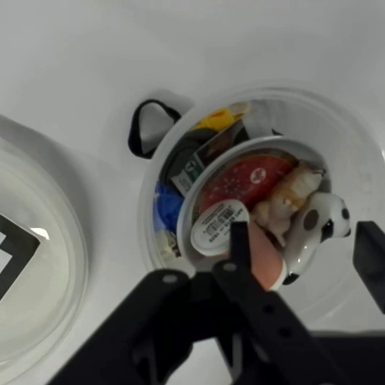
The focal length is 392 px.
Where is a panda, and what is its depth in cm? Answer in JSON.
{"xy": [314, 231], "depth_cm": 18.2}
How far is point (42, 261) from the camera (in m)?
0.202
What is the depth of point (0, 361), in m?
0.210
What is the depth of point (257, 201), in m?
0.191
